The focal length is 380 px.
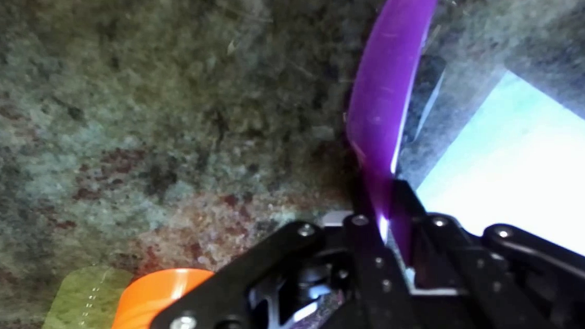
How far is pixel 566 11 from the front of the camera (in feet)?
0.435

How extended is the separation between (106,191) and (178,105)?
0.054m

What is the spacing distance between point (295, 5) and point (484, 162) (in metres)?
0.108

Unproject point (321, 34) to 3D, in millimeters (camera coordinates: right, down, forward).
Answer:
(10, -46, 135)

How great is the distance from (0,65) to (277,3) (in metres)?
0.100

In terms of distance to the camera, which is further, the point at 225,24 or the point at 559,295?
the point at 225,24

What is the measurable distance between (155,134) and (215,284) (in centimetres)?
8.1

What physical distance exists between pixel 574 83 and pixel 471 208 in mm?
69

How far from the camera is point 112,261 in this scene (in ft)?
0.635

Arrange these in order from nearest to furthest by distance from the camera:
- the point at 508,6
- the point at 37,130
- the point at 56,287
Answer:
the point at 508,6 < the point at 37,130 < the point at 56,287

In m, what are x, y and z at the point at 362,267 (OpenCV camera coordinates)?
(0.017, 0.026, 0.095)

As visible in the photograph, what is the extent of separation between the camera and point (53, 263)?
193 mm

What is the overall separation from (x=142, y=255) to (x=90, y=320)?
0.063 meters

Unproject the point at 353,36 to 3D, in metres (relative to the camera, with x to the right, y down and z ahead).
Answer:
(0.022, -0.046, 0.136)

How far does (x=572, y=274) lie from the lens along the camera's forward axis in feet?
0.319

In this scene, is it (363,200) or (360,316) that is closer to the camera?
(360,316)

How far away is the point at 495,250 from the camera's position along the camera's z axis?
113 mm

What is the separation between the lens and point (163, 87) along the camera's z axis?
0.144 meters

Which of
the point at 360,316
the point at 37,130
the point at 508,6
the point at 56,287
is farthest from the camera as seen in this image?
the point at 56,287

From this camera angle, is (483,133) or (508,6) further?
(483,133)

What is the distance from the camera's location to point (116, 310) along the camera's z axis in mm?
203

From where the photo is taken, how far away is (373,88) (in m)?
0.135

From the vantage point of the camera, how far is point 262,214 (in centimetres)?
18.0
